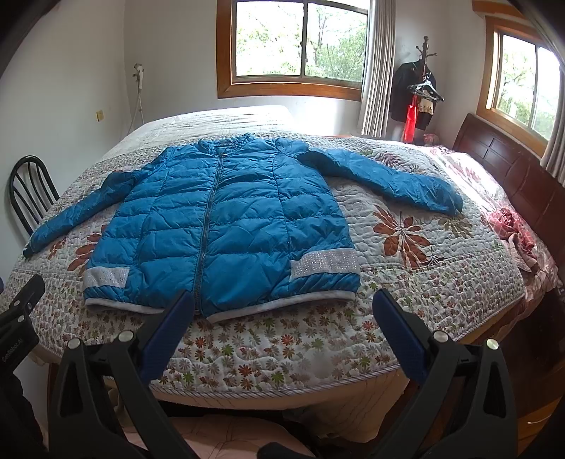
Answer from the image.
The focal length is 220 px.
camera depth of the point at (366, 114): 1851mm
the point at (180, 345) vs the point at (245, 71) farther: the point at (245, 71)
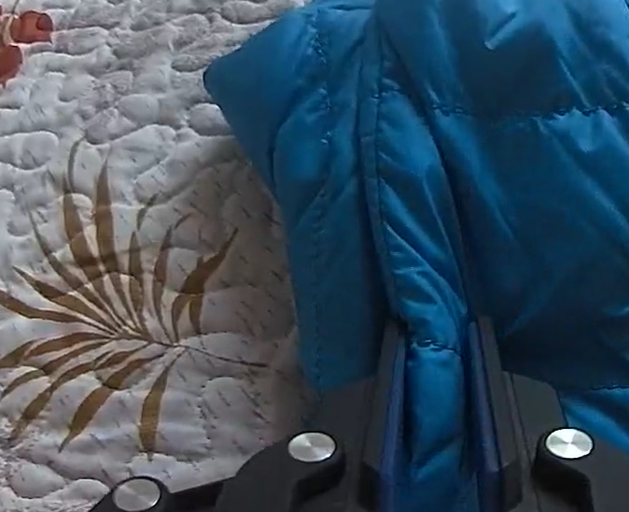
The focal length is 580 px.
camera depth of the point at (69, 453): 148mm
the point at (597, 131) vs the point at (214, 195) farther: the point at (214, 195)
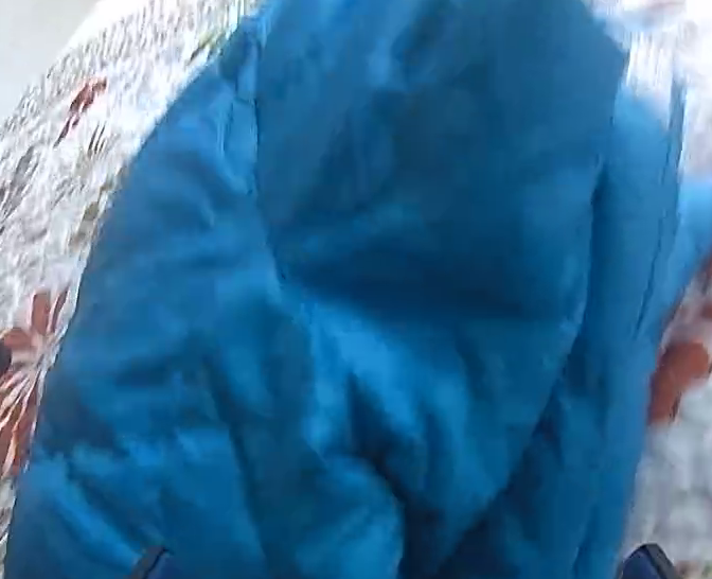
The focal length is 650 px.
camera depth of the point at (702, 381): 205mm
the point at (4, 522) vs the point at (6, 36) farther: the point at (6, 36)
